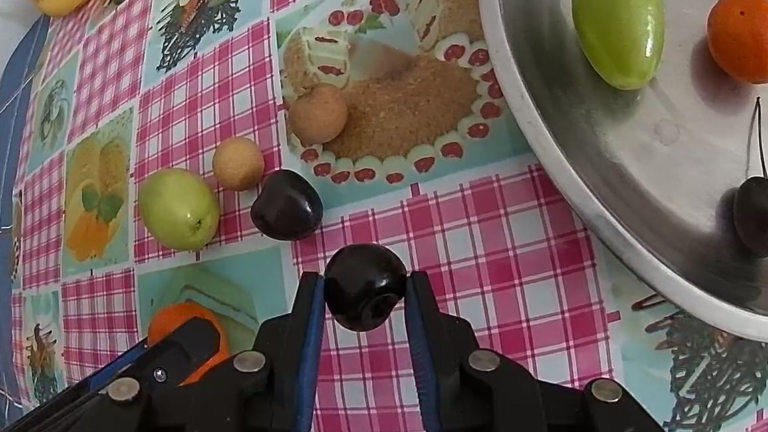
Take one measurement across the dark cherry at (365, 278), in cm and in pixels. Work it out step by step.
Actual span ~ 2.7 cm
Edges: (365, 243), (365, 332)
Span in pixels = 332 - 243 = 89 px
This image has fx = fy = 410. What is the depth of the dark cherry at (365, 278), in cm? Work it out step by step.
Distance = focal length * actual span / span in pixels = 410 * 2.7 / 89 = 12.4 cm
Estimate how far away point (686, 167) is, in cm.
11.6
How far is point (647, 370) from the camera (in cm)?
10.6
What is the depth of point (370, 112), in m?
0.179
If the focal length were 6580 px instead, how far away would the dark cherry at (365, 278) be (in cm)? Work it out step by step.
Distance = focal length * actual span / span in pixels = 6580 * 2.7 / 89 = 199.6 cm
